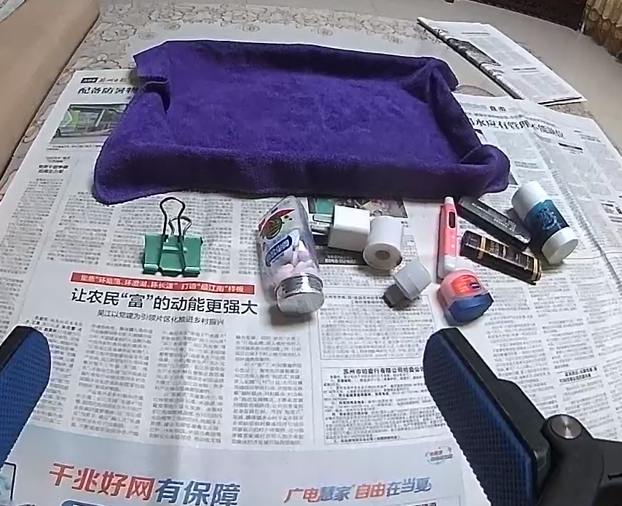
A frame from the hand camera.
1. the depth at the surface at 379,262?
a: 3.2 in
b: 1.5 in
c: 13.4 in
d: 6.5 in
c: 13.4 in
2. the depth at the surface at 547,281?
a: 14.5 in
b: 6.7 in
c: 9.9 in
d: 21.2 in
a: 14.5 in
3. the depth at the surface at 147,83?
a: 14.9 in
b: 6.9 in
a: 14.9 in
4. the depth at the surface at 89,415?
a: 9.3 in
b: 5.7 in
a: 9.3 in
